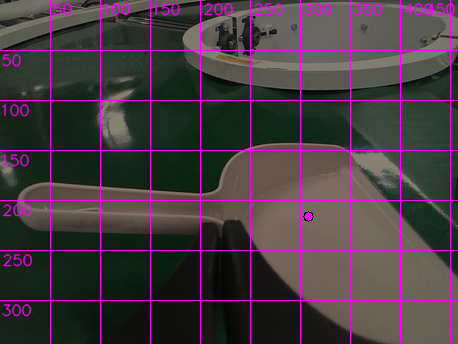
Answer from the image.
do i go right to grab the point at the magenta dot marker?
yes

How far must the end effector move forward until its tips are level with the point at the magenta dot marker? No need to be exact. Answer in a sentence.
Projected onto the approach axis, the distance from the fingertips to the point at the magenta dot marker comes to 0.17 m.

